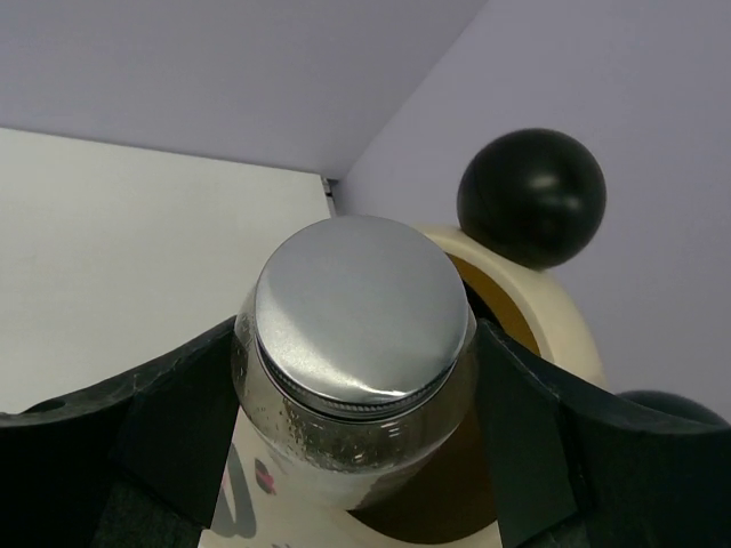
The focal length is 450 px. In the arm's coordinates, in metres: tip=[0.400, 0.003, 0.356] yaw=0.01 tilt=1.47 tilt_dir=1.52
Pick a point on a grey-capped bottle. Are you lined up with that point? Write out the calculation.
Grey-capped bottle: pixel (356, 314)
Spot straight below the gripper: (358, 328)
Offset right in the image ≈ -0.020 m
Offset up in the image ≈ -0.017 m, after correcting for the viewing angle (in raw pixels, the point is above the landing spot)
Image right, in the arm's axes = (cos(yaw), sin(yaw)) = (cos(0.01), sin(0.01)) = (1.000, 0.010)
Image up, in the arm's axes = (-sin(yaw), cos(yaw)) = (-0.010, 1.000)
Move = offset right × image right + offset up × image up = -0.020 × (1.000, 0.010) + (-0.017) × (-0.010, 1.000) = (-0.020, -0.017) m
Target = tip + move = (0.400, 0.003) + (-0.020, -0.017) = (0.380, -0.014) m
Distance to move = √((-0.020)² + (-0.017)²) = 0.026 m
Lined up (within 0.02 m)? 0.026 ≥ 0.02, so no
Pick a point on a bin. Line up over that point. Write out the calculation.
Bin: pixel (565, 325)
Spot straight below the gripper: (358, 328)
Offset right in the image ≈ 0.114 m
Offset up in the image ≈ 0.030 m
Image right, in the arm's axes = (cos(yaw), sin(yaw)) = (cos(0.01), sin(0.01)) = (1.000, 0.010)
Image up, in the arm's axes = (-sin(yaw), cos(yaw)) = (-0.010, 1.000)
Move = offset right × image right + offset up × image up = 0.114 × (1.000, 0.010) + 0.030 × (-0.010, 1.000) = (0.114, 0.031) m
Target = tip + move = (0.400, 0.003) + (0.114, 0.031) = (0.514, 0.034) m
Distance to move = √(0.114² + 0.031²) = 0.118 m
Lined up before the move (within 0.02 m)? 0.118 ≥ 0.02, so no
